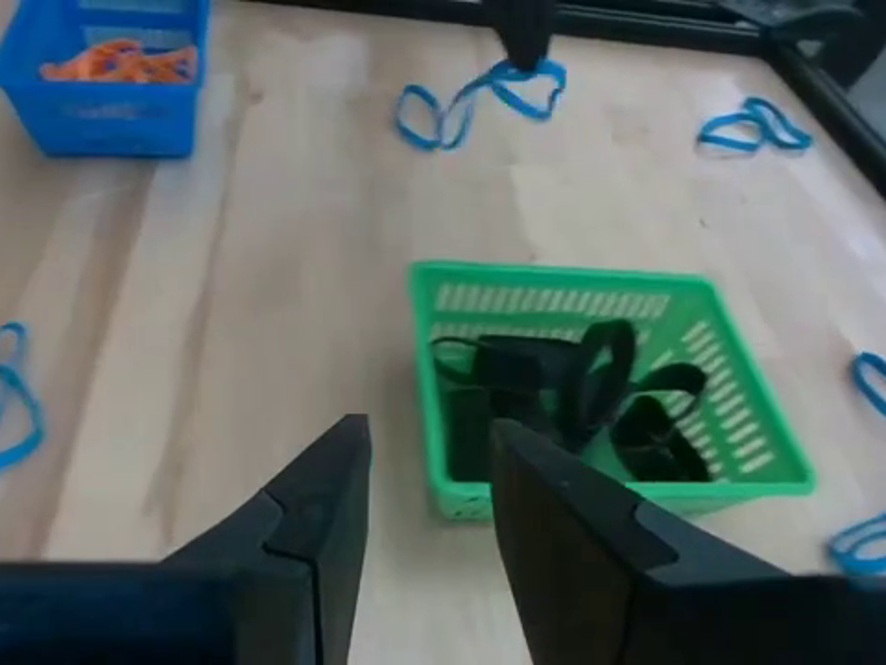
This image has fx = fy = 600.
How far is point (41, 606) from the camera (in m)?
0.035
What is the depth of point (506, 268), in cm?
27.8
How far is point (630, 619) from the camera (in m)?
0.059
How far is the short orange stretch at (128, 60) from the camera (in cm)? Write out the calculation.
Real span ≈ 7.9 cm
Edges: (71, 60), (196, 60)
Span in pixels = 196 − 71 = 125 px
Distance from the camera = focal length × real span ÷ span in pixels = 600 × 7.9 ÷ 125 = 37.9 cm
